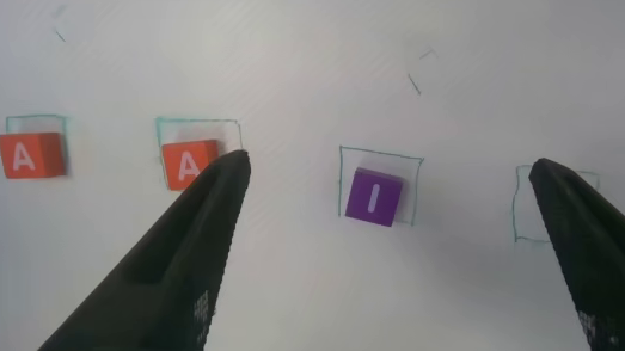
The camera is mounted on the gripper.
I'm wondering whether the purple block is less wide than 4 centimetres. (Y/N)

Y

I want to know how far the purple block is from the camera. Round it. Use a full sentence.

Looking through the camera, the purple block is about 24 centimetres away.

